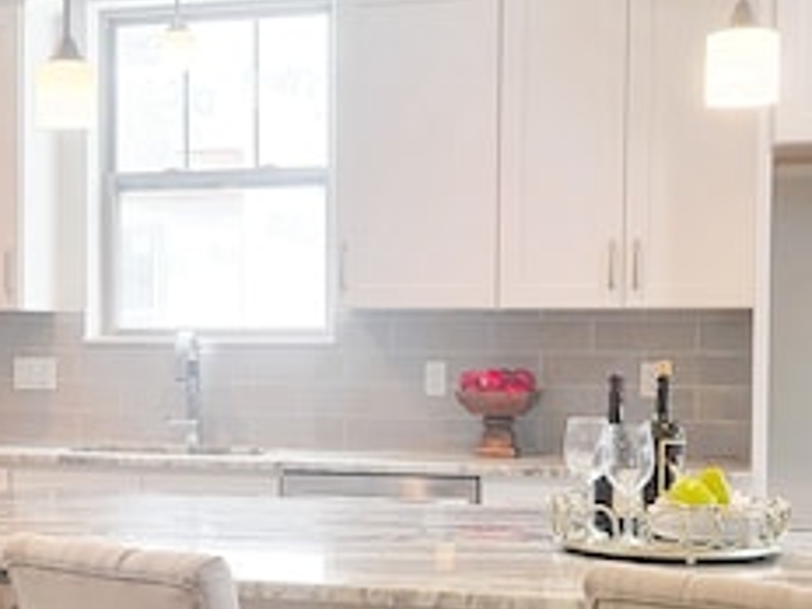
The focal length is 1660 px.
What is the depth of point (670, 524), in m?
2.660
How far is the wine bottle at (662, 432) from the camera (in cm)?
281.8
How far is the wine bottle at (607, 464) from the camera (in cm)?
281.4
